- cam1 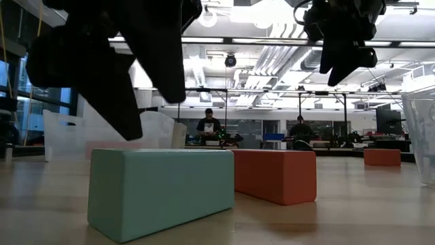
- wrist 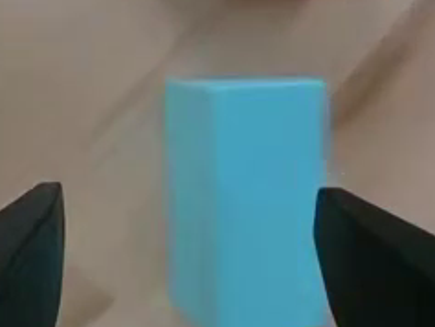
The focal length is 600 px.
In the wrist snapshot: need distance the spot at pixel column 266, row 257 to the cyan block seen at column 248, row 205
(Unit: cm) 1.4cm.
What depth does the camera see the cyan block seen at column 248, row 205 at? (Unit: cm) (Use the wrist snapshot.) 13.7cm.
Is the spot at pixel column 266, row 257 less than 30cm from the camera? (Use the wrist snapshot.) Yes.
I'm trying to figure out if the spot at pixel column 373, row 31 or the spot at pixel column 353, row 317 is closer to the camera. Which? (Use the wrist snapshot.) The spot at pixel column 353, row 317.
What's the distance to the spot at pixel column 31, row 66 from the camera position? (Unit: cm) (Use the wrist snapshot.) 14.0cm.
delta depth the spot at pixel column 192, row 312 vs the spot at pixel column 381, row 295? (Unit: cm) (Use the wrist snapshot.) 6.8cm.
